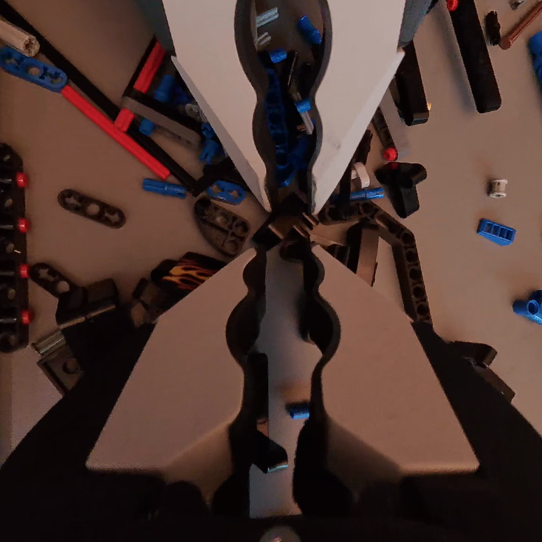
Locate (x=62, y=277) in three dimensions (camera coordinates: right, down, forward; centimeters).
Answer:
(-7.4, 0.3, 14.1)

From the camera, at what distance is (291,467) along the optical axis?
15.5 cm

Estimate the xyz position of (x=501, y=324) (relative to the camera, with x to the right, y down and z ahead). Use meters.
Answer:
(0.112, 0.027, 0.183)

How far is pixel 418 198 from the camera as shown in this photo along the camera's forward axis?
0.180 meters

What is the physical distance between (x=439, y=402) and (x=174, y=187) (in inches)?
4.73

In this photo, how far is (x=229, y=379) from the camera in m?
0.078

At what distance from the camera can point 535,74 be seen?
202 millimetres

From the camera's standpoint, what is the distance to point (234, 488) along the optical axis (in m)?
0.140

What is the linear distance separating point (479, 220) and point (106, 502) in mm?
190

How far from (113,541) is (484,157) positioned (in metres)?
0.210

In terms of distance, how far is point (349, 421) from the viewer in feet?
0.227

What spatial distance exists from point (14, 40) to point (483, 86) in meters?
0.190

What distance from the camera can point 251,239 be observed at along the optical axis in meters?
0.157

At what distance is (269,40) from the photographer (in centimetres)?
17.0

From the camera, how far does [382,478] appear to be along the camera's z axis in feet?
0.207

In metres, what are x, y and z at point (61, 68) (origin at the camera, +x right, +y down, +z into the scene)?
(-0.077, -0.074, 0.148)
